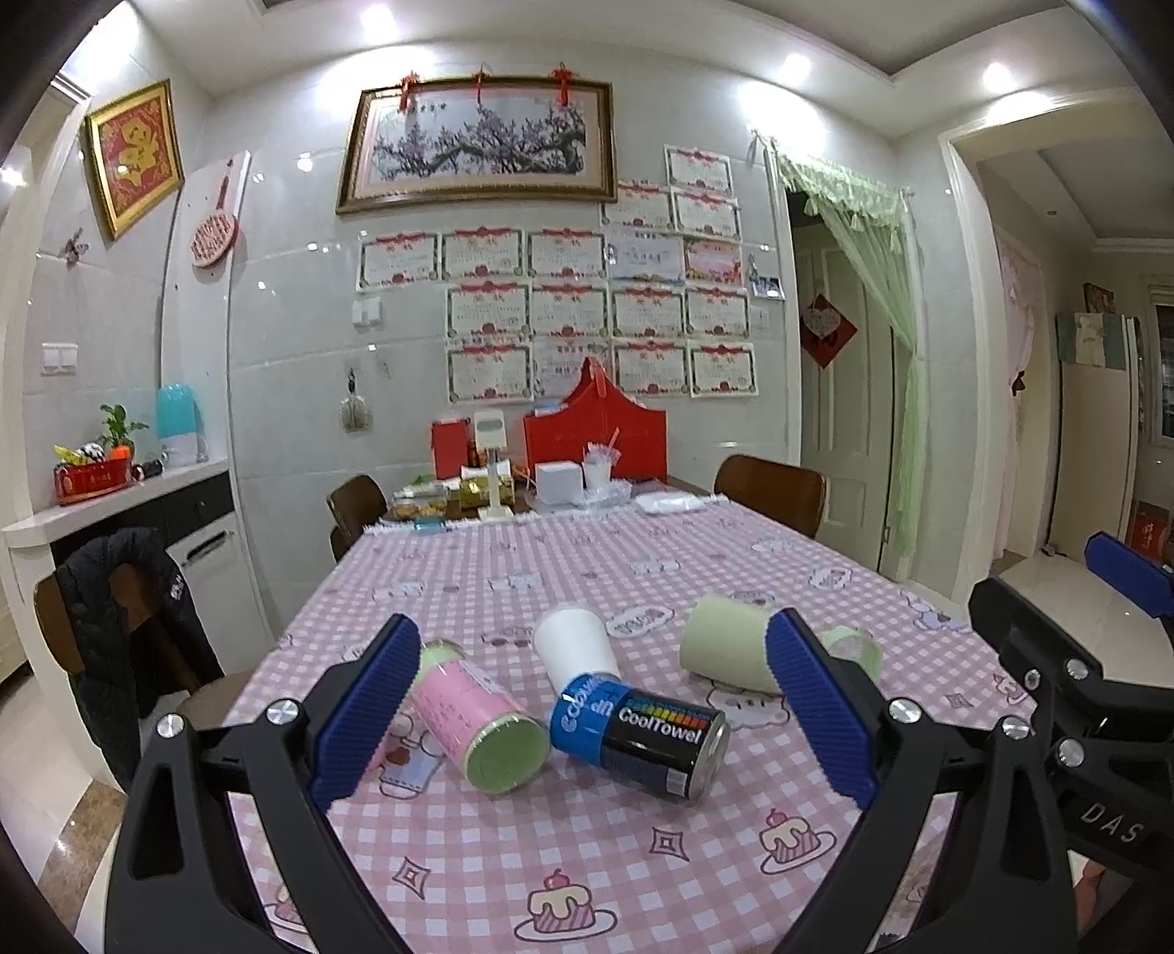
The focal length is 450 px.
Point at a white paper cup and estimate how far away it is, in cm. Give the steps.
Location: (572, 643)
Endpoints: (539, 656), (607, 635)
Size in pixels = √((607 - 539)² + (656 - 635)²) = 71 px
Actual size ≈ 6.3 cm
Depth = focal length · actual size / size in pixels = 450 · 6.3 / 71 = 39.9 cm
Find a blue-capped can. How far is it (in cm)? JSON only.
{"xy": [666, 743], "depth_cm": 24.4}
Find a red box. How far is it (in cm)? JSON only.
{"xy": [450, 435], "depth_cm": 123.7}
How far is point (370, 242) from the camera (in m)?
1.20
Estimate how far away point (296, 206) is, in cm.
109.8
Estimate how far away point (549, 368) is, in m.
1.42
